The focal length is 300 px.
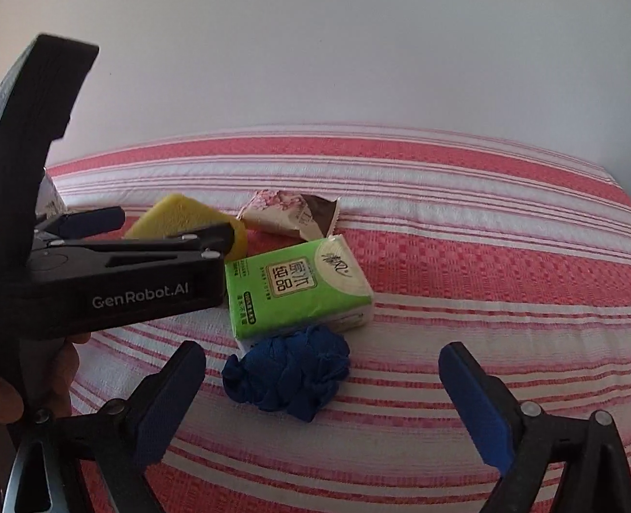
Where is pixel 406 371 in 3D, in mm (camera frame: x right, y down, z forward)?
(43, 53, 128)

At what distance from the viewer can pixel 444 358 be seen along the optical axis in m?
0.10

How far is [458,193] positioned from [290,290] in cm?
17.5

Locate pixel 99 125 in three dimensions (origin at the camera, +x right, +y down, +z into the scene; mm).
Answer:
(-384, -232, 392)

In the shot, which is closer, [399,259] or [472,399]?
[472,399]

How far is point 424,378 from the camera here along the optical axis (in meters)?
0.12

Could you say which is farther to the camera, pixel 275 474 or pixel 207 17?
pixel 207 17

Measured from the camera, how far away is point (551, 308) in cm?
14.1

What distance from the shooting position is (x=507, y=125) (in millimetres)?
314

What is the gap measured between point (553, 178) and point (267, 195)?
307mm

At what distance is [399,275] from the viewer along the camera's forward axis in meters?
0.17

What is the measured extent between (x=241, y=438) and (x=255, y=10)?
40.3cm

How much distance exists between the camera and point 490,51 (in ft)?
0.82

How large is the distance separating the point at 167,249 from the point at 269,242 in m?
0.09

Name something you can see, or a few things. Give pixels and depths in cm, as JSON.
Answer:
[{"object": "crumpled blue cloth", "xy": [289, 374], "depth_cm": 10.8}]

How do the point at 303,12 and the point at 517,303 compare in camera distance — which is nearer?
the point at 517,303

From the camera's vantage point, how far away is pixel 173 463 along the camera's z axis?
3.90 inches

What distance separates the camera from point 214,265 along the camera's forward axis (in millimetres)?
113
